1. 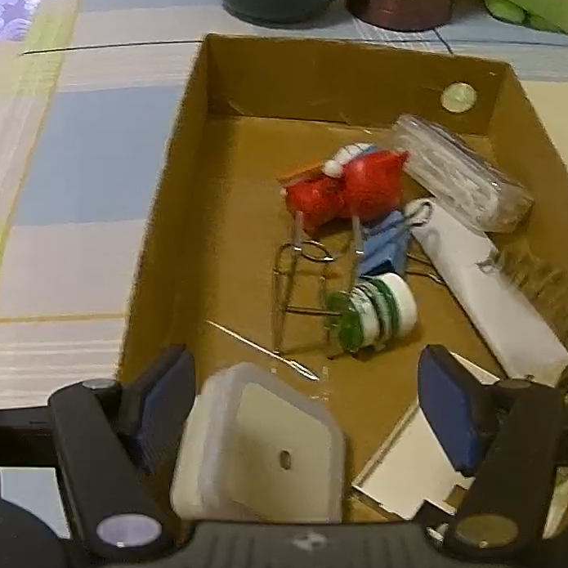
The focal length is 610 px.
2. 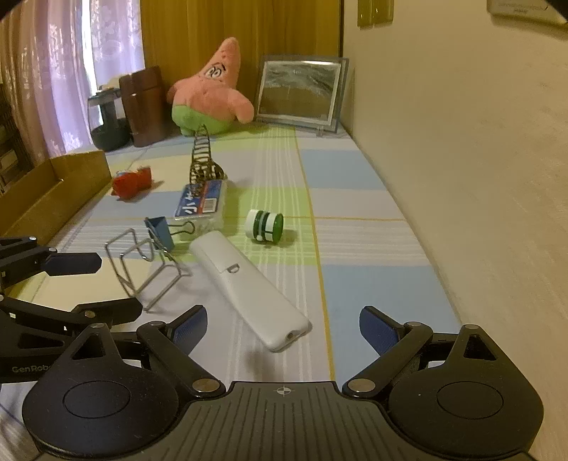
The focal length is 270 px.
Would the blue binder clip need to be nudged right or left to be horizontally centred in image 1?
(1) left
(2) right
1
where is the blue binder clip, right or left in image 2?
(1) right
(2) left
2
